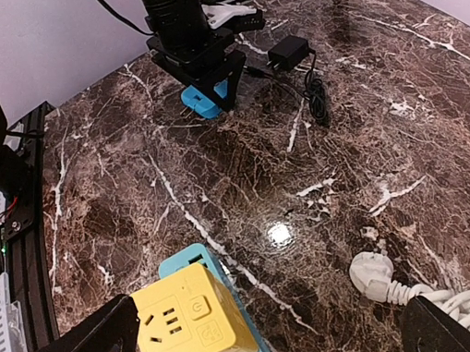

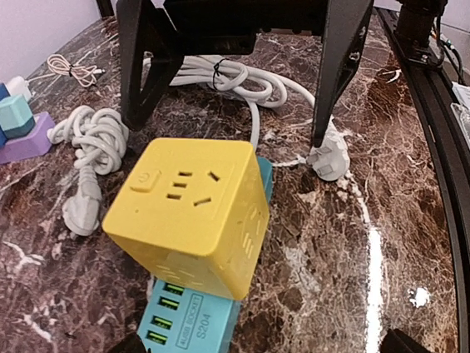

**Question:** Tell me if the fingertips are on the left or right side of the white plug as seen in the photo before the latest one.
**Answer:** Left.

